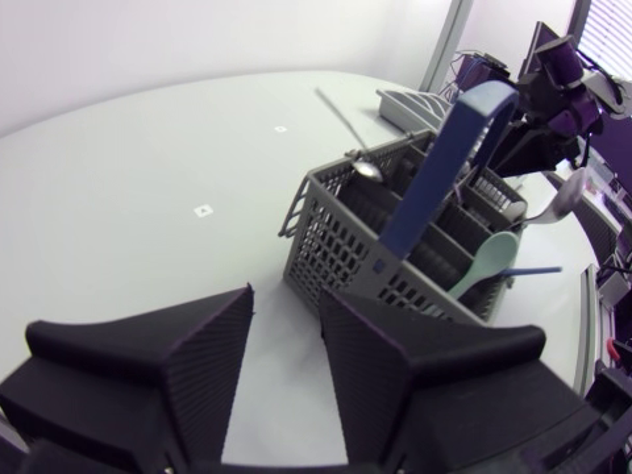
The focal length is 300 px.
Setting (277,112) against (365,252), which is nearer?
(365,252)

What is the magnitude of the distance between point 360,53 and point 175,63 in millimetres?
668

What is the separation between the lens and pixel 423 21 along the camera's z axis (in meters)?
1.021

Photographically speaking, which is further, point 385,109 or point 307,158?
point 385,109

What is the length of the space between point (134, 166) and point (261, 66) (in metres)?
0.498

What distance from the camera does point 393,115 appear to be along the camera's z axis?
1.981 ft

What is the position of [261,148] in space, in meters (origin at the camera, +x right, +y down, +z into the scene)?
(-0.079, -0.130, 0.417)

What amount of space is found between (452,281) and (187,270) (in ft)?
0.744

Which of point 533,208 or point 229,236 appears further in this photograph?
point 533,208

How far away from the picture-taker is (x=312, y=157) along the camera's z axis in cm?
43.5

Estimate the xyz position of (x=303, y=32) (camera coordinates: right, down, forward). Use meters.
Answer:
(-0.021, -0.554, 0.675)

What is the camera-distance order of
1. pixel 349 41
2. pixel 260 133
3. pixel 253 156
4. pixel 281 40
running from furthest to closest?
pixel 349 41
pixel 281 40
pixel 260 133
pixel 253 156

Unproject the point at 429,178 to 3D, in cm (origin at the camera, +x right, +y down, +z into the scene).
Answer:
(5.3, -2.6, 13.0)

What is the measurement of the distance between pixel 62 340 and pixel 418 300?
16.7cm

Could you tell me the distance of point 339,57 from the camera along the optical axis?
0.841 metres

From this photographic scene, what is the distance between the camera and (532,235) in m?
0.474

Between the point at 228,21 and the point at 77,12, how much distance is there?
1.103 feet

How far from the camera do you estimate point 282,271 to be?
280 millimetres

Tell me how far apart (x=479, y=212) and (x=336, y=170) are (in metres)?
0.162

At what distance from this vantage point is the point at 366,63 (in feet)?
3.170

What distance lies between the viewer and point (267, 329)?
0.236 meters

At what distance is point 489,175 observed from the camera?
0.979 feet

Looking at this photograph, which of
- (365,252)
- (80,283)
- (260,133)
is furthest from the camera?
(260,133)
